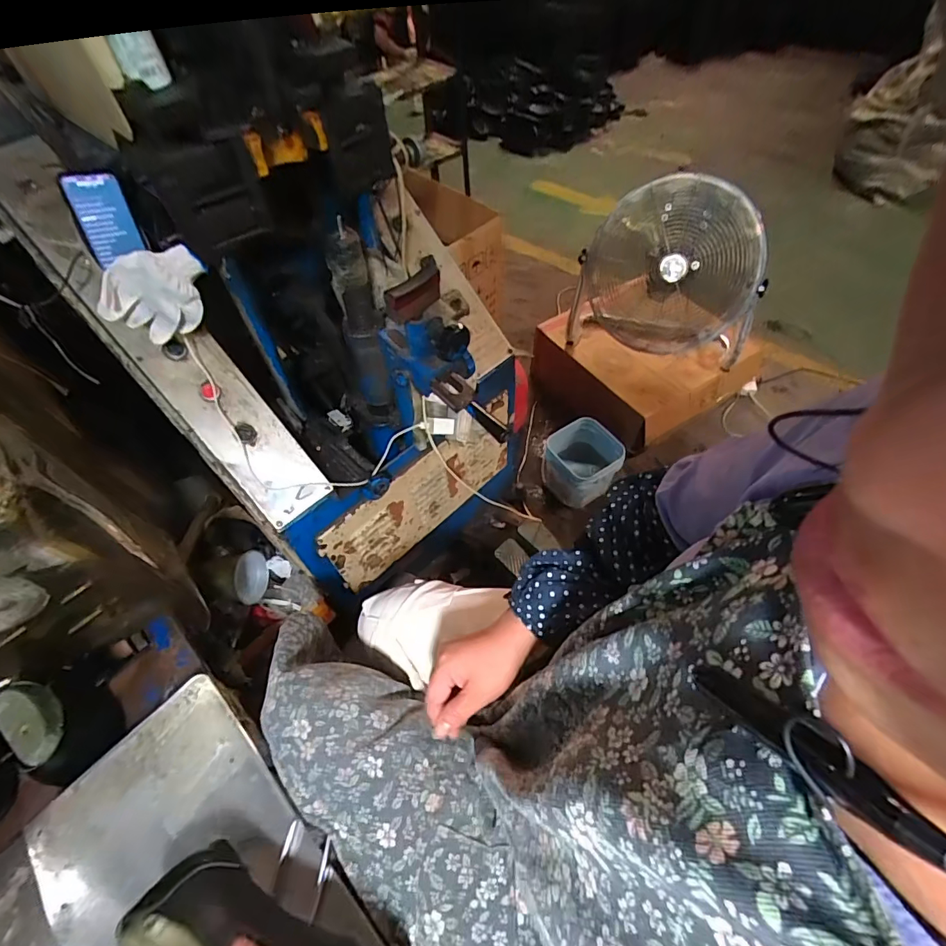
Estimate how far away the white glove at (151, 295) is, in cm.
65.1
